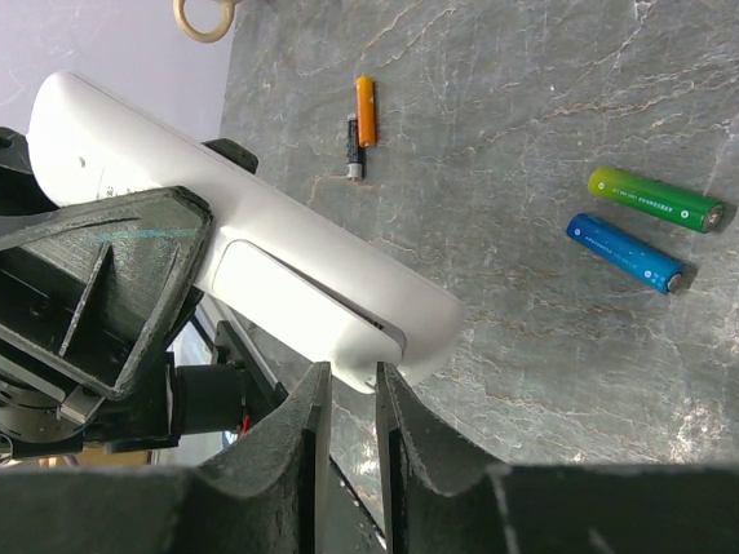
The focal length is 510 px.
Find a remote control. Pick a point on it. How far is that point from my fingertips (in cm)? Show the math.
Where the fingertips would meet: pixel (350, 372), depth: about 14.9 cm
Remote control: pixel (244, 246), depth: about 14.2 cm
Ahead = object depth - fingertip depth = 14.2 - 14.9 = -0.7 cm
Right of the fingertips: about -3.0 cm
Down from the fingertips: about -3.6 cm
Total distance = sqrt(ahead^2 + right^2 + down^2) = sqrt((-0.7)^2 + (-3.0)^2 + (-3.6)^2) = 4.7 cm
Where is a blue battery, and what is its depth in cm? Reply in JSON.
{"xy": [624, 252], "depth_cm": 16.9}
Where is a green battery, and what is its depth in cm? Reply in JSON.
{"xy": [655, 199], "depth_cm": 16.0}
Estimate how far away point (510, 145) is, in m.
0.223
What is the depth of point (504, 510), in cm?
3.6
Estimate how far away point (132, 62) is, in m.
0.572
